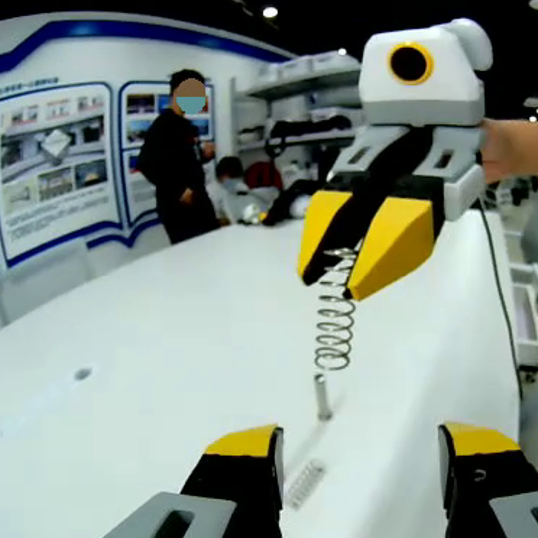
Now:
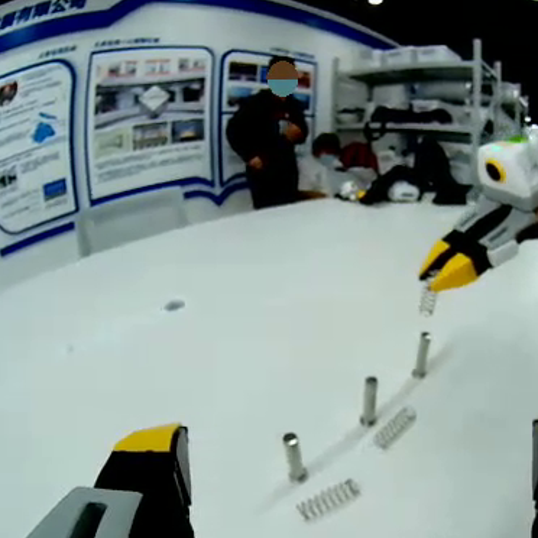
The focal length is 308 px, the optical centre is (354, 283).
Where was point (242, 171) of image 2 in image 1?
[151, 207]
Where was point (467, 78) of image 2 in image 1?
hidden
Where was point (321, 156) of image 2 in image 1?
[225, 181]
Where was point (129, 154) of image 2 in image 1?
[37, 205]
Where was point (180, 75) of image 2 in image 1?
[79, 116]
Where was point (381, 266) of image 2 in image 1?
[282, 294]
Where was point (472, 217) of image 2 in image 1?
moved
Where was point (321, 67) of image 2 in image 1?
[219, 89]
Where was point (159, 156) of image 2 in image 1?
[66, 204]
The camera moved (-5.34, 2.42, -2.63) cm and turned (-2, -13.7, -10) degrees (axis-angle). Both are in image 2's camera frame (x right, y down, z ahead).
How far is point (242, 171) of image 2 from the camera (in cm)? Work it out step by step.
Same point in image 1: (151, 207)
Lens distortion: too large to triangulate
Depth ≈ 223.7 cm
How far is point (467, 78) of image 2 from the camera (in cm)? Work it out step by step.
Same point in image 1: hidden, so can't triangulate
Depth ≈ 217.1 cm
